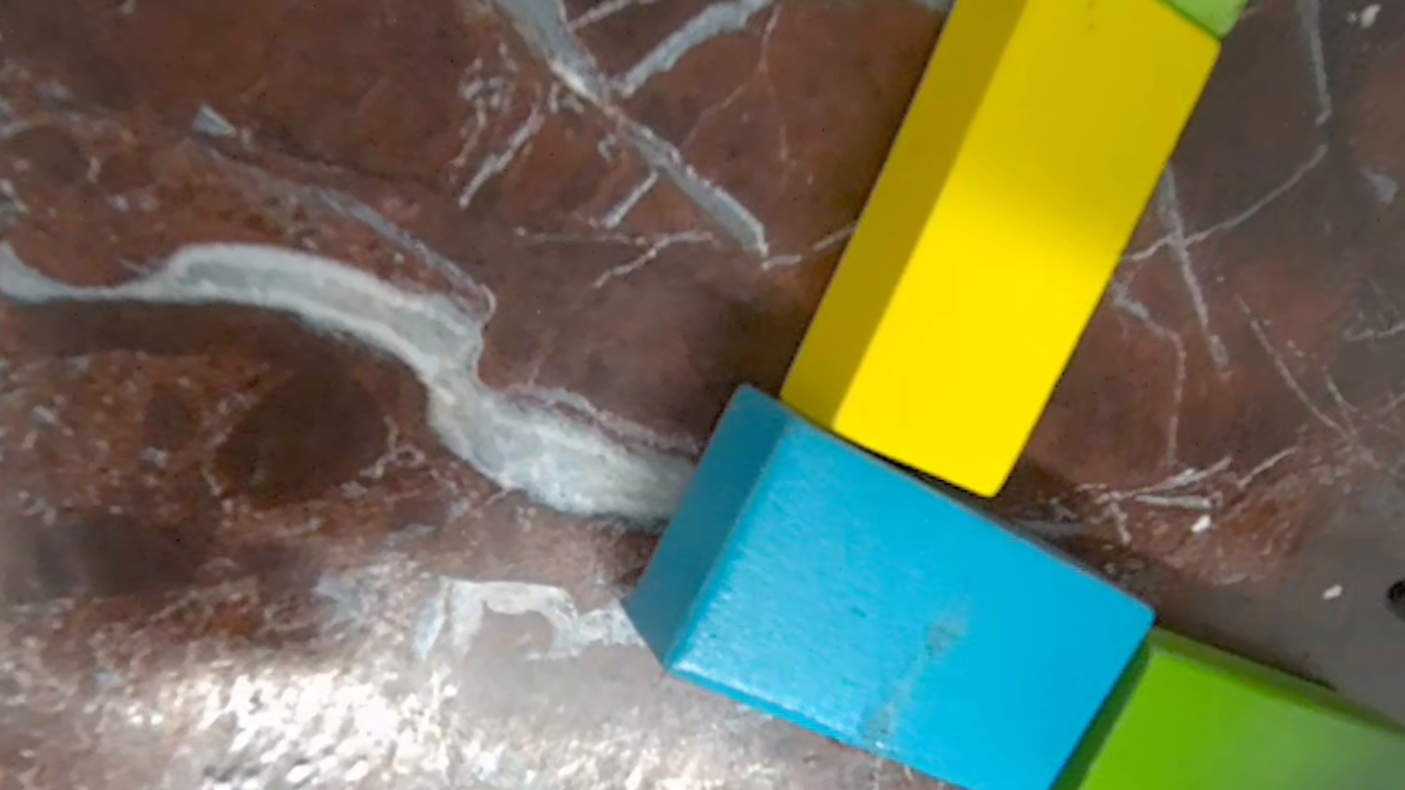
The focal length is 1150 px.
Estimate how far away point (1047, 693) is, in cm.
14.3
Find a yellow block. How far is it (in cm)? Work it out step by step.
Location: (1064, 77)
Edges: (888, 158), (1118, 260)
Span in the image = √((1118 - 888)² + (260 - 158)²) = 252 px
Actual span ≈ 2.8 cm
Depth = focal length · actual span / span in the image = 1150 · 2.8 / 252 = 12.8 cm
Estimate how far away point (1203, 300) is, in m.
0.147
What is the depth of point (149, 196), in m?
0.108
